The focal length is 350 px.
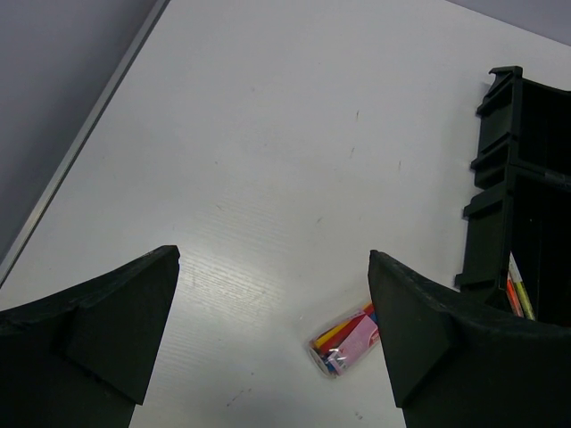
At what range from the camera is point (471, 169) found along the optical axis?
468mm

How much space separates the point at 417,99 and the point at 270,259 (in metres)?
0.31

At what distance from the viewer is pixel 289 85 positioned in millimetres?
468

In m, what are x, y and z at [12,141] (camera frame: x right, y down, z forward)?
(-0.284, -0.079, 0.361)

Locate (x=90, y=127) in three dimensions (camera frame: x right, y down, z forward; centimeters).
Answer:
(-23.6, -10.9, 42.0)

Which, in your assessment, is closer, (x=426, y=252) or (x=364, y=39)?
(x=426, y=252)

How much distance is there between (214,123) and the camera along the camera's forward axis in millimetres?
437

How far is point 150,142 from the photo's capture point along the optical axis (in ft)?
1.37

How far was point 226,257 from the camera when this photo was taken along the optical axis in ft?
1.28

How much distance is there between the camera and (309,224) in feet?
1.36

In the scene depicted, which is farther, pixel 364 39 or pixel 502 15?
pixel 502 15

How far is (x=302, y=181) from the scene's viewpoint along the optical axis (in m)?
0.43

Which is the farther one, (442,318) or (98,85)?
(98,85)

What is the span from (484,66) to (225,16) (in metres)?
0.39

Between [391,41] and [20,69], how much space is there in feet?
1.54

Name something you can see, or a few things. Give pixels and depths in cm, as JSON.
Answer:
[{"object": "tube", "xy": [345, 341], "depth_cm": 33.6}]

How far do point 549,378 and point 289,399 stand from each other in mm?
346

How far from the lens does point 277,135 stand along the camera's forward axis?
0.44 metres
